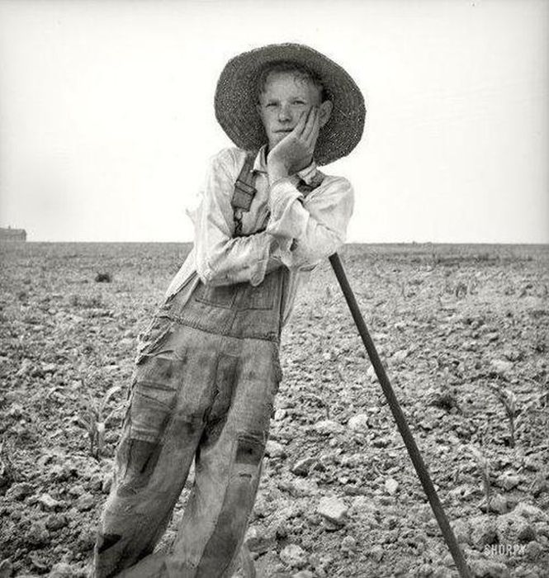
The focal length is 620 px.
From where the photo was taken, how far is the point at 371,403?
513 cm

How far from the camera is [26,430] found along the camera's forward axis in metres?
4.60

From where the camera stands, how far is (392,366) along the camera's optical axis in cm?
591

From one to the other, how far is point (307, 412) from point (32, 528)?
2322 millimetres

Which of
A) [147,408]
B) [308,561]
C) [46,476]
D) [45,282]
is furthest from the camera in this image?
[45,282]

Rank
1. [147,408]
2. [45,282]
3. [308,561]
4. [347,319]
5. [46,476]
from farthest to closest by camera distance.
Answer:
[45,282] → [347,319] → [46,476] → [308,561] → [147,408]

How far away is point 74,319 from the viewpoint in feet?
26.7

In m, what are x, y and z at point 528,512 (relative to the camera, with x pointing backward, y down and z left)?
(-3.52, 1.27, -1.45)

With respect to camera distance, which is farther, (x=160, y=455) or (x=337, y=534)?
(x=337, y=534)

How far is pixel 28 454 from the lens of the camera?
4305 millimetres

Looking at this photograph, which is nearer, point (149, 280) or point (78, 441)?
point (78, 441)

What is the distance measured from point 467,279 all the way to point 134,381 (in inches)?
351

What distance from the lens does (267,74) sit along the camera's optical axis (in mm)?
2346

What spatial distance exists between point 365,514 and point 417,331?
3.62 metres

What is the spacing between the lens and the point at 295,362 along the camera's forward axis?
20.4ft

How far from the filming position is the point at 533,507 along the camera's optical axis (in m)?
3.58

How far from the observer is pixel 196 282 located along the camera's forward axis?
2.15 metres

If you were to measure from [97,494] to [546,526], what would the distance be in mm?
2600

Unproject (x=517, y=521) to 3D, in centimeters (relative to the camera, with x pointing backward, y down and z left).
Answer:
(-336, 126, -132)

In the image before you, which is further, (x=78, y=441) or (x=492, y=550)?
(x=78, y=441)

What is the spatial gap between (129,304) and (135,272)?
507 cm

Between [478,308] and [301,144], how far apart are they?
20.0 feet

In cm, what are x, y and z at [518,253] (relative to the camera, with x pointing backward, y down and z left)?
(-1788, -101, -706)
